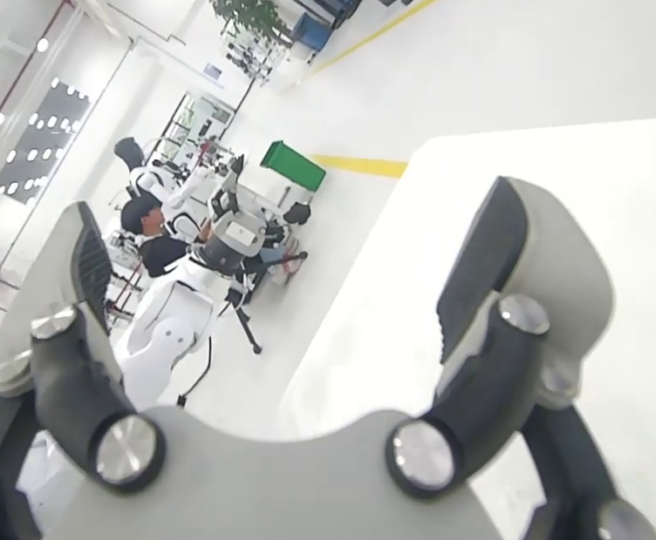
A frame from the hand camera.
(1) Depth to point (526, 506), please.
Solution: 0.39 m
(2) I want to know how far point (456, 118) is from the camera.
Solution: 1.90 m
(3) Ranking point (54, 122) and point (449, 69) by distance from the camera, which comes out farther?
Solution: point (54, 122)
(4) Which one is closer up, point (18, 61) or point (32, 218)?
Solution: point (18, 61)
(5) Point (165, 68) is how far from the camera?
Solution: 6.51 m
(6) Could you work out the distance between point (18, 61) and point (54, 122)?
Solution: 1.20 m
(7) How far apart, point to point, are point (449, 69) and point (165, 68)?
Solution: 6.43 m
